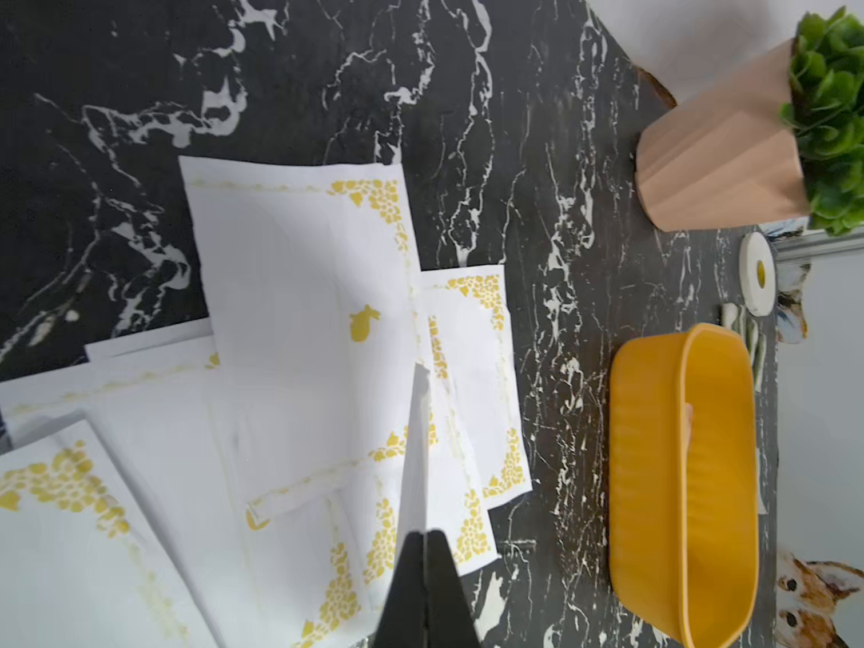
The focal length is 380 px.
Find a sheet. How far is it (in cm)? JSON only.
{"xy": [303, 234], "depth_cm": 17.7}
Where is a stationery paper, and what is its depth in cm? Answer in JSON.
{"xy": [464, 294], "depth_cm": 24.2}
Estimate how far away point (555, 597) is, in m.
0.286
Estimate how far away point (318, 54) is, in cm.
19.9
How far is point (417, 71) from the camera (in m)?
0.235
